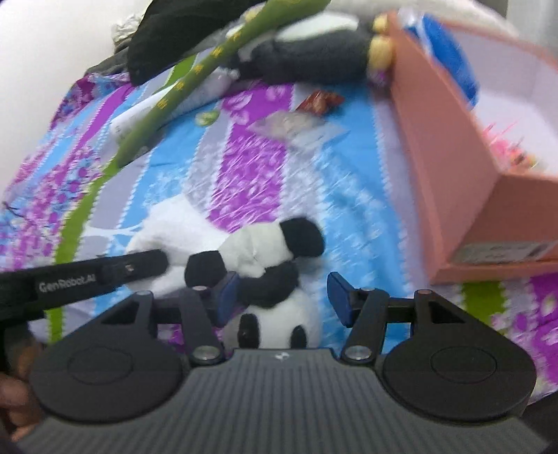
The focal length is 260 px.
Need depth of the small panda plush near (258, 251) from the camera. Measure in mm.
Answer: 162 mm
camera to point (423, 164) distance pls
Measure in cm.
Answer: 19.7 cm
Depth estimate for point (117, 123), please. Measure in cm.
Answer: 34.5 cm
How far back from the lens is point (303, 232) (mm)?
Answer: 172 mm
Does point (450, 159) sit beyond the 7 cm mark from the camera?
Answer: yes
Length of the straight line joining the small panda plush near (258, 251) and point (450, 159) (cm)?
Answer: 13.9 cm
